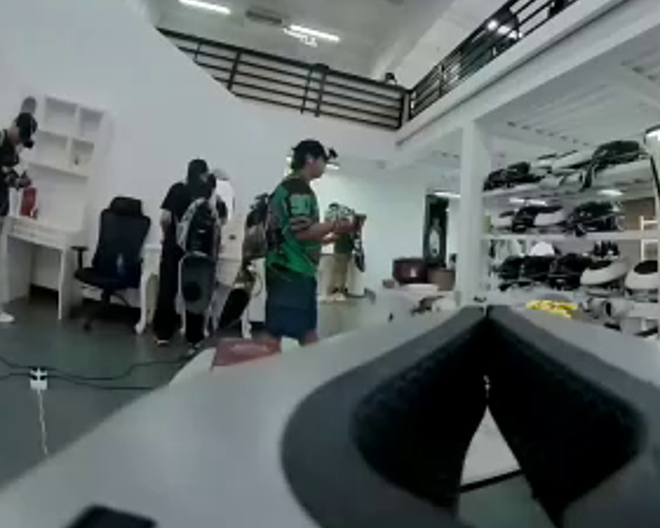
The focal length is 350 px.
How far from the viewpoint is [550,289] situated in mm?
2394

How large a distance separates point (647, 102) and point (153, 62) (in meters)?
5.080

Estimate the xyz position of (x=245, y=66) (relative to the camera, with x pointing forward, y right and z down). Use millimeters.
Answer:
(5104, -1467, -2835)

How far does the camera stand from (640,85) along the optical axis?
1.896 m

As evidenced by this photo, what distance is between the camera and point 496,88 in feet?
8.796

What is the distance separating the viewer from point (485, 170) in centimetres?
325.7

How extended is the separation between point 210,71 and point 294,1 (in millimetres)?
2844

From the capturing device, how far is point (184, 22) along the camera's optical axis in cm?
734.2

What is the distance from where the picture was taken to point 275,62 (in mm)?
5147

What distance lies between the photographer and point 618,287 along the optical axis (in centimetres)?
184.6

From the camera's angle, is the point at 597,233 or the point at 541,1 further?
the point at 541,1

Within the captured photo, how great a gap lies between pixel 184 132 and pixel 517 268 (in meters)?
3.538

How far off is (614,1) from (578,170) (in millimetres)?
1202

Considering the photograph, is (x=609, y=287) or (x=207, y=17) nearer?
(x=609, y=287)

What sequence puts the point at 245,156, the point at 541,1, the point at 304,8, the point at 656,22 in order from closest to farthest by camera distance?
the point at 656,22
the point at 541,1
the point at 245,156
the point at 304,8

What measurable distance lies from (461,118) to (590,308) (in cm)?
242.4

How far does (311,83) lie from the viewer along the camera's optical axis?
525.2cm

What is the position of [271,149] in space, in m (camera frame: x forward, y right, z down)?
(4.015, -0.698, -1.230)

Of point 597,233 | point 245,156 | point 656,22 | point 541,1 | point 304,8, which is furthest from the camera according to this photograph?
point 304,8

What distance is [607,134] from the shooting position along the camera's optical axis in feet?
11.294

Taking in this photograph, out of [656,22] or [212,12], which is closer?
[656,22]

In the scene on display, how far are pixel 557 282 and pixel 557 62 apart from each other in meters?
1.698

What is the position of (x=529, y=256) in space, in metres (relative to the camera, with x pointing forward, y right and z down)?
(2.841, 1.700, 0.024)
